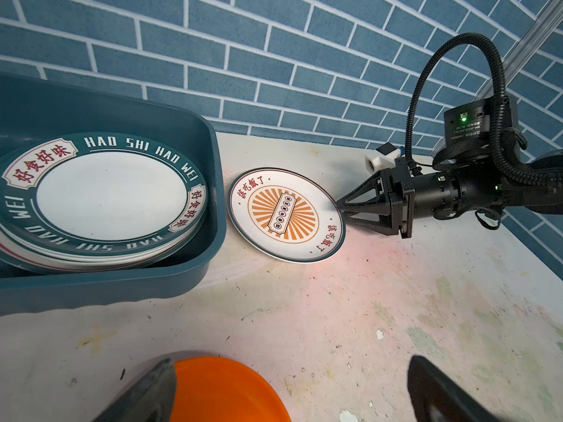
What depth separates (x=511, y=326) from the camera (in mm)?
345

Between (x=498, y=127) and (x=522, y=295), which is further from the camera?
(x=522, y=295)

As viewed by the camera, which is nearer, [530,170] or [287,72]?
[530,170]

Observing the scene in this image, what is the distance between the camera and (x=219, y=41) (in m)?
0.402

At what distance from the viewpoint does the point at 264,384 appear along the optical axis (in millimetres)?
190

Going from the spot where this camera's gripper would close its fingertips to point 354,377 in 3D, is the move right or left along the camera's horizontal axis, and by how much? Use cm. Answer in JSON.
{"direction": "right", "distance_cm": 7.3}

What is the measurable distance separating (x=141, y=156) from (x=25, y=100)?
0.412ft

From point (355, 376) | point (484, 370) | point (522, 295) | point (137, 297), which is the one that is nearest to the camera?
point (137, 297)

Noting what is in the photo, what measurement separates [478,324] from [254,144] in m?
0.466

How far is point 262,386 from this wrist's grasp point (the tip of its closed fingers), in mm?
129

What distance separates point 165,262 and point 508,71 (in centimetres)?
90.2

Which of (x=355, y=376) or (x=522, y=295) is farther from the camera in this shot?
(x=522, y=295)

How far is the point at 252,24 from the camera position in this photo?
40.1 cm

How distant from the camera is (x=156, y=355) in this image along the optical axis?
0.201 metres

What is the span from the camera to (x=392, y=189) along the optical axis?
31.1 cm

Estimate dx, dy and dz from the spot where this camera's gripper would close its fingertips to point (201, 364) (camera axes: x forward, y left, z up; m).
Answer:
(0.098, 0.068, -0.059)

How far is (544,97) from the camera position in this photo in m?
0.580

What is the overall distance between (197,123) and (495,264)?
595 mm

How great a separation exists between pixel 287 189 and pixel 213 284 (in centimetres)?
19.9

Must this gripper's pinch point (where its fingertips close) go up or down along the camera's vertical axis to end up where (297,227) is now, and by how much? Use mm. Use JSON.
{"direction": "up", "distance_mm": 34}

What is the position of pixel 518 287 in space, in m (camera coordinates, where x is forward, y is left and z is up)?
(0.421, -0.452, -0.136)

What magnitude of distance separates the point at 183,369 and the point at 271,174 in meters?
0.288

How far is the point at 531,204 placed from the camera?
0.768 ft

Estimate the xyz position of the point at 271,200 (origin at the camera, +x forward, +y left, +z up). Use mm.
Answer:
(373, 16, 13)

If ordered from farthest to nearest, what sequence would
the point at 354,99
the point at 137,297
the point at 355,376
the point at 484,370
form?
1. the point at 354,99
2. the point at 484,370
3. the point at 355,376
4. the point at 137,297

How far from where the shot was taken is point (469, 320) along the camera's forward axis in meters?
0.327

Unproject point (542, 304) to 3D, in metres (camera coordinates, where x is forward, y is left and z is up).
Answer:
(0.409, -0.488, -0.162)
